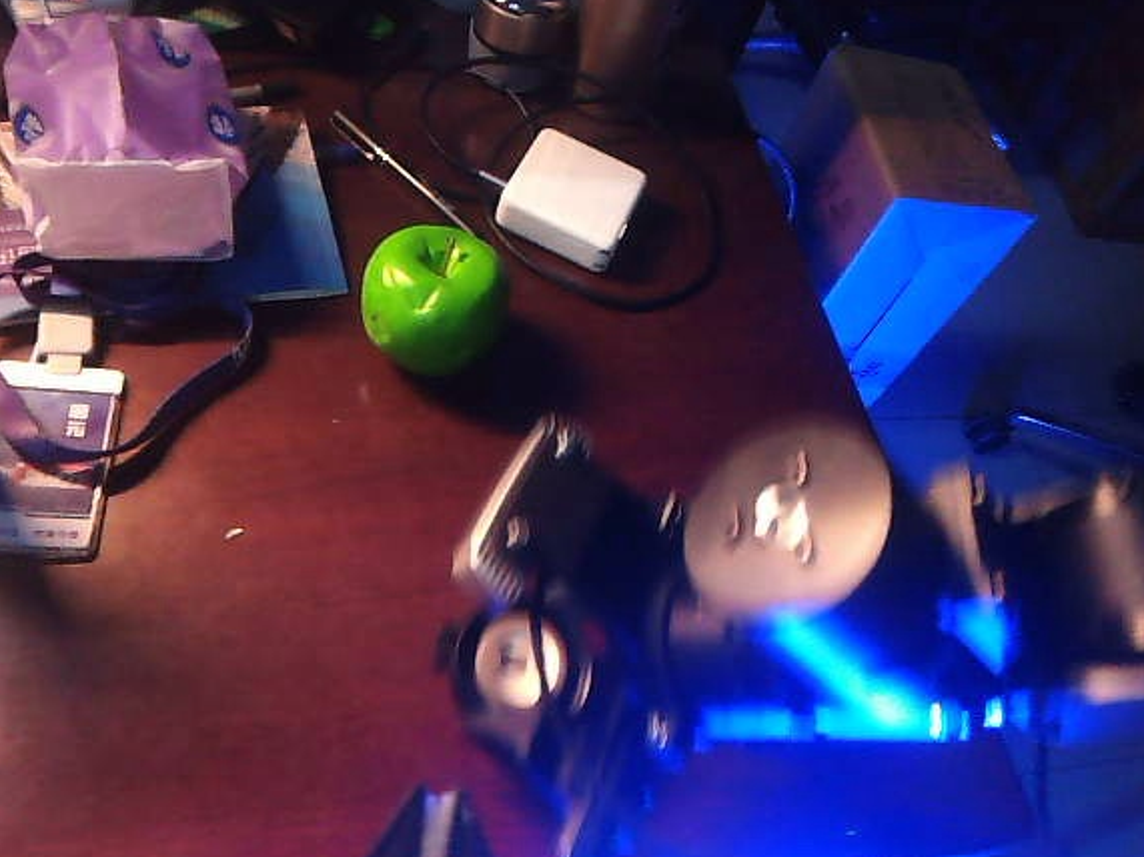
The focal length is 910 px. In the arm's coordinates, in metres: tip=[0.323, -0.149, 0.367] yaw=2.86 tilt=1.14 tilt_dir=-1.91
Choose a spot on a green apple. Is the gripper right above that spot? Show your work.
Green apple: pixel (433, 299)
Spot straight below the gripper: below the picture
Error right in the picture ~ -0.011 m
Error up in the picture ~ 0.306 m
Picture right, in the arm's axes = (cos(yaw), sin(yaw)) = (cos(2.86), sin(2.86)) = (-0.961, 0.278)
Picture up, in the arm's axes = (-sin(yaw), cos(yaw)) = (-0.278, -0.961)
Move = error right * picture right + error up * picture up = -0.011 * (-0.961, 0.278) + 0.306 * (-0.278, -0.961) = (-0.074, -0.297) m
Goal = tip + move = (0.323, -0.149) + (-0.074, -0.297) = (0.249, -0.446) m
Length of the move = sqrt((-0.074)**2 + (-0.297)**2) = 0.306 m
Lined up (within 0.02 m)? 0.306 >= 0.02, so no
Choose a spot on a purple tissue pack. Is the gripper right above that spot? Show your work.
Purple tissue pack: pixel (119, 139)
Spot straight below the gripper: below the picture
Error right in the picture ~ -0.168 m
Error up in the picture ~ 0.350 m
Picture right, in the arm's axes = (cos(yaw), sin(yaw)) = (cos(2.86), sin(2.86)) = (-0.961, 0.278)
Picture up, in the arm's axes = (-sin(yaw), cos(yaw)) = (-0.278, -0.961)
Move = error right * picture right + error up * picture up = -0.168 * (-0.961, 0.278) + 0.350 * (-0.278, -0.961) = (0.064, -0.383) m
Goal = tip + move = (0.323, -0.149) + (0.064, -0.383) = (0.387, -0.532) m
Length of the move = sqrt(0.064**2 + (-0.383)**2) = 0.388 m
Lined up (within 0.02 m)? 0.388 >= 0.02, so no
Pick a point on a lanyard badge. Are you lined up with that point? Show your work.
Lanyard badge: pixel (39, 461)
Spot straight below the gripper: below the picture
Error right in the picture ~ -0.191 m
Error up in the picture ~ 0.223 m
Picture right, in the arm's axes = (cos(yaw), sin(yaw)) = (cos(2.86), sin(2.86)) = (-0.961, 0.278)
Picture up, in the arm's axes = (-sin(yaw), cos(yaw)) = (-0.278, -0.961)
Move = error right * picture right + error up * picture up = -0.191 * (-0.961, 0.278) + 0.223 * (-0.278, -0.961) = (0.122, -0.267) m
Goal = tip + move = (0.323, -0.149) + (0.122, -0.267) = (0.445, -0.416) m
Length of the move = sqrt(0.122**2 + (-0.267)**2) = 0.294 m
Lined up (within 0.02 m)? 0.294 >= 0.02, so no
